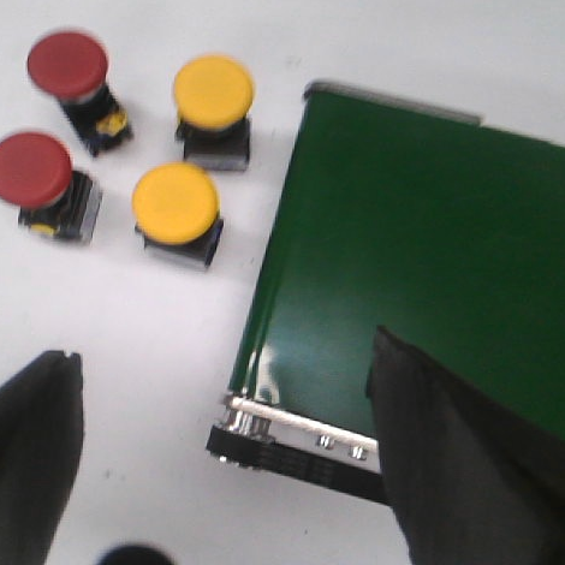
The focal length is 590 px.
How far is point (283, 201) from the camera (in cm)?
27.3
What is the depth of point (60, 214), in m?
0.30
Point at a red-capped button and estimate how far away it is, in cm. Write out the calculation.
Location: (29, 165)
Endpoints: (28, 132), (28, 208)
Apparent size = 208 - 132 = 76 px
Actual size ≈ 3.5 cm
Depth = focal length · actual size / apparent size = 590 · 3.5 / 76 = 27.2 cm
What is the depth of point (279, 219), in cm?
26.9
